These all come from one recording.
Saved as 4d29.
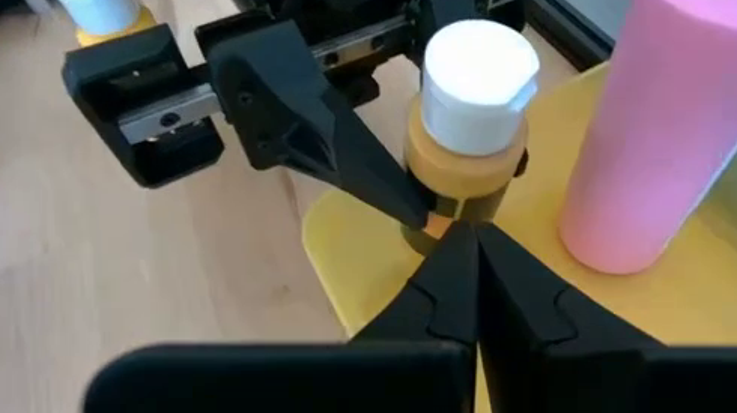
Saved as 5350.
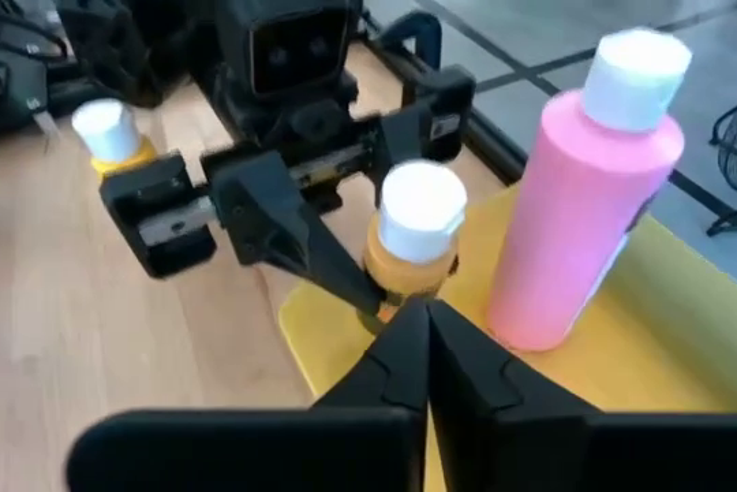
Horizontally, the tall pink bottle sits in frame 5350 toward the right.
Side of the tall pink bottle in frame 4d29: right.
